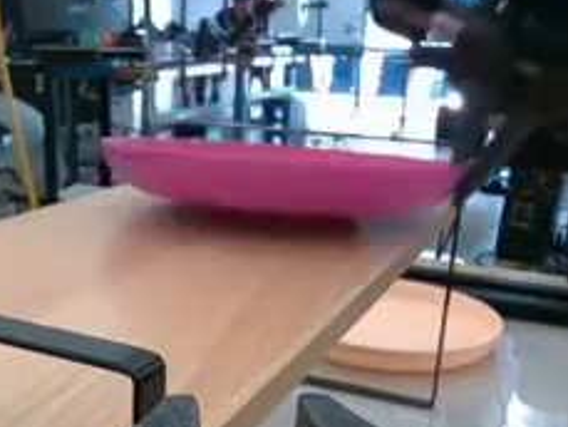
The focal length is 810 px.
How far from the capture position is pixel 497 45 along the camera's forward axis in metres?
0.42

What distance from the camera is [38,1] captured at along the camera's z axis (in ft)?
13.83

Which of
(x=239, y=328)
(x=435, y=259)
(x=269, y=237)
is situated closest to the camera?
(x=239, y=328)

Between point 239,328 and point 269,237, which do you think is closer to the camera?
point 239,328

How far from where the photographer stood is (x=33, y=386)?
0.21m

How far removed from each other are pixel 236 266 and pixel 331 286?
41 millimetres

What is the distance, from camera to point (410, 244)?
397 mm

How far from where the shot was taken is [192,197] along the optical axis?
387mm

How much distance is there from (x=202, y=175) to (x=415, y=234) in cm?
11.5

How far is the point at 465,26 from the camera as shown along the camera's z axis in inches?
17.09

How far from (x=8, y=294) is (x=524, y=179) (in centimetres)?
94.4

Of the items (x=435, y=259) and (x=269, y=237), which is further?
(x=435, y=259)

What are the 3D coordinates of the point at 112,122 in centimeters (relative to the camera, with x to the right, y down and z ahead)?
(-99.7, -52.0, 464.6)

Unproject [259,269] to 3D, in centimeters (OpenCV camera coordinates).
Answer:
(-1.1, 2.3, 33.3)

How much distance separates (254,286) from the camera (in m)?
0.31

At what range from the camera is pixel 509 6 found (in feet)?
1.39

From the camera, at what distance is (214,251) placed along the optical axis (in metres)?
0.35

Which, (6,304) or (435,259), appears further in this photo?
(435,259)

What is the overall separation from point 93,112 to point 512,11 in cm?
435.0

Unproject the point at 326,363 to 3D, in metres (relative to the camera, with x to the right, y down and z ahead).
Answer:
(0.031, 0.114, 0.609)

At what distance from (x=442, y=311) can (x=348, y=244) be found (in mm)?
339

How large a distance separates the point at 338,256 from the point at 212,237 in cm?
6.0

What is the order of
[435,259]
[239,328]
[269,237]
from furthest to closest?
[435,259]
[269,237]
[239,328]
